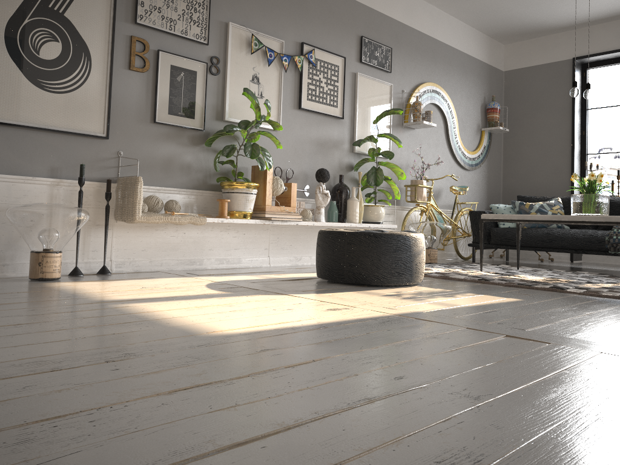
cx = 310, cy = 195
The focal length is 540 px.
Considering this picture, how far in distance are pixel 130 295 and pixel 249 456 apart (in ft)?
6.16

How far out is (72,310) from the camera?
2.13 meters

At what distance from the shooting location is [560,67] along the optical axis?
277 inches

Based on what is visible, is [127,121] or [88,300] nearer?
[88,300]

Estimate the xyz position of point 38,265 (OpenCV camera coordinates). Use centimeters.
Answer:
(-151, 39, 298)

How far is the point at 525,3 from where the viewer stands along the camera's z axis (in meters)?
6.20

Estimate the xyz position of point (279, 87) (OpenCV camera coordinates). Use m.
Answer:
(-0.26, -0.93, 4.62)

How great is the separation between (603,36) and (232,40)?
195 inches

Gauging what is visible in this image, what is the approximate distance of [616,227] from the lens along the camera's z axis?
500 centimetres

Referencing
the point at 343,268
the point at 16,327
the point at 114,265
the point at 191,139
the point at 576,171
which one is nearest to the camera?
the point at 16,327

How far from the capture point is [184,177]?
3984 millimetres

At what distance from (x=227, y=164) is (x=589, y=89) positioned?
2.98 metres

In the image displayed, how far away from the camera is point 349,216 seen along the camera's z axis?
4889 millimetres

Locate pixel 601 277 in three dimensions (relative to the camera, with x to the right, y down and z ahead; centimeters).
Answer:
(240, 67, 441)

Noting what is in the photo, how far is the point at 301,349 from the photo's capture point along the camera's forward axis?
160cm

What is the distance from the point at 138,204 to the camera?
3.40m

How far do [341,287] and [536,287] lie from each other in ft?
4.35

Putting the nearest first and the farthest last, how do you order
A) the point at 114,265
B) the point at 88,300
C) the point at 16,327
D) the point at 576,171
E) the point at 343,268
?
the point at 16,327 < the point at 88,300 < the point at 343,268 < the point at 114,265 < the point at 576,171

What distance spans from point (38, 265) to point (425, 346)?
226 centimetres

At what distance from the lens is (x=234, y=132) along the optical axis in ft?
13.3

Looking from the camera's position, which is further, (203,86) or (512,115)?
(512,115)

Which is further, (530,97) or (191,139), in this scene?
(530,97)

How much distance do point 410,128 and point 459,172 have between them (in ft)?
3.76
